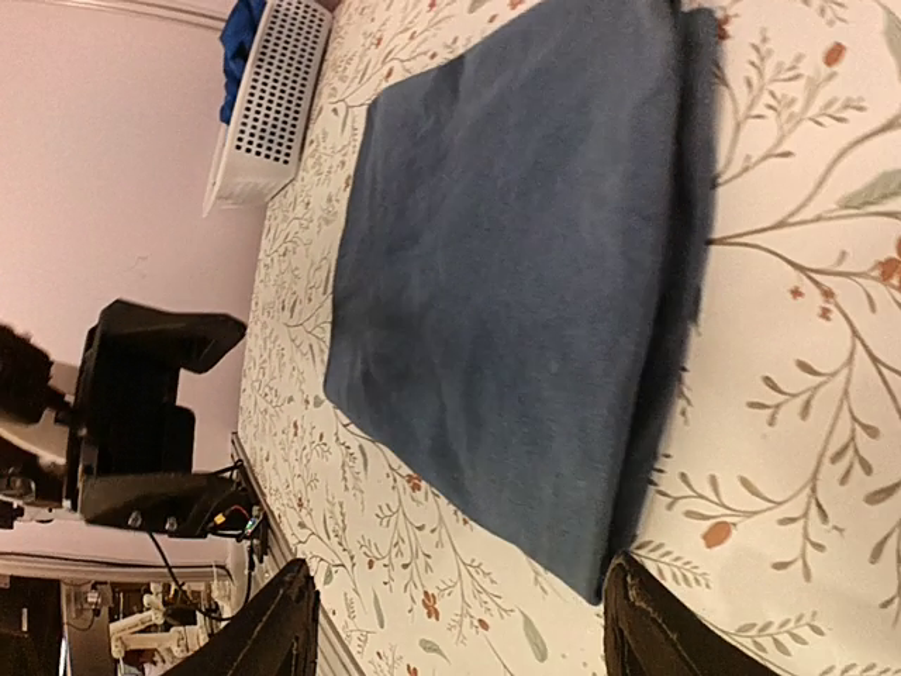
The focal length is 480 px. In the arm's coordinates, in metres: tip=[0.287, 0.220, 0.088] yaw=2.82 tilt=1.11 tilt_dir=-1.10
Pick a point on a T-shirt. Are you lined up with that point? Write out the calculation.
T-shirt: at (507, 268)
Spot straight below the gripper: (663, 525)
Offset right in the picture ≈ -0.046 m
Offset up in the picture ≈ 0.098 m
Picture right, in the arm's axes = (cos(yaw), sin(yaw)) = (cos(2.82), sin(2.82)) = (-0.949, 0.316)
Picture up, in the arm's axes = (-sin(yaw), cos(yaw)) = (-0.316, -0.949)
Move = offset right * picture right + offset up * picture up = -0.046 * (-0.949, 0.316) + 0.098 * (-0.316, -0.949) = (0.013, -0.108) m
New position = tip + move = (0.287, 0.220) + (0.013, -0.108) = (0.300, 0.112) m
Distance to move = sqrt(0.013^2 + (-0.108)^2) = 0.109 m
Lined up (within 0.02 m)? 0.109 >= 0.02, so no
